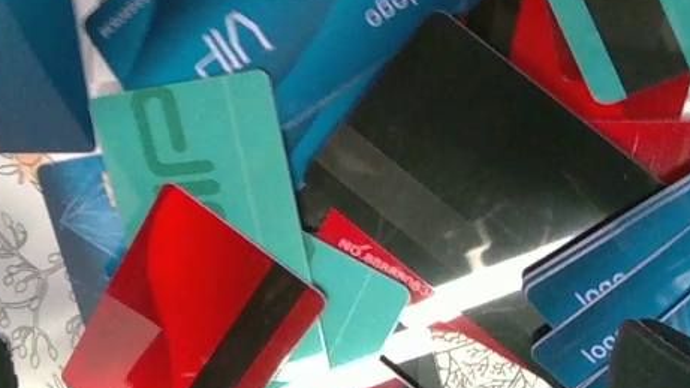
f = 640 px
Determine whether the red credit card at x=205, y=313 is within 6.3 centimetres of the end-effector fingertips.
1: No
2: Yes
1: No
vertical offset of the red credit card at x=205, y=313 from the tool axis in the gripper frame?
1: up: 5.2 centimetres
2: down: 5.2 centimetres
2: down: 5.2 centimetres
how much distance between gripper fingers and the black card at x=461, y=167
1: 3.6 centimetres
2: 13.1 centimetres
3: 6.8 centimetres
3: 6.8 centimetres
